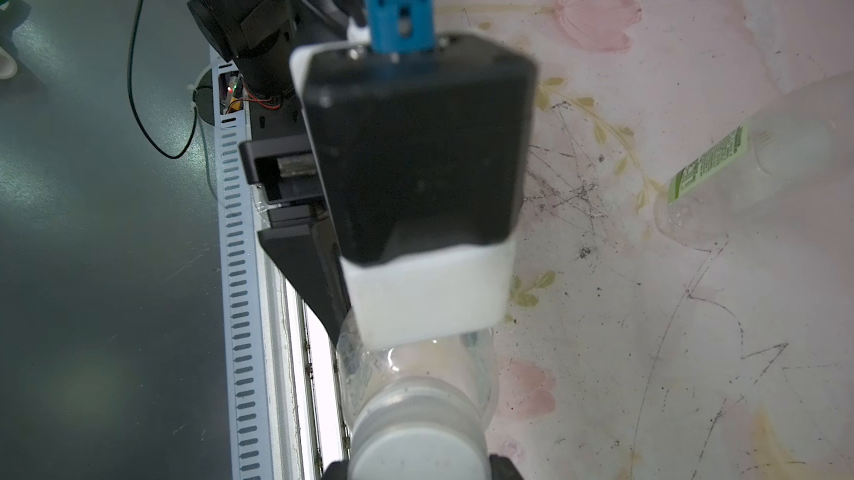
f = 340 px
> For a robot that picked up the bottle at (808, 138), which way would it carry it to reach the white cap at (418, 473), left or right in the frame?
left
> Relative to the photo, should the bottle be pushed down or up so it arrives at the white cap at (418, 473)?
down
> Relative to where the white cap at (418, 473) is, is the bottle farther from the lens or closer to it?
farther
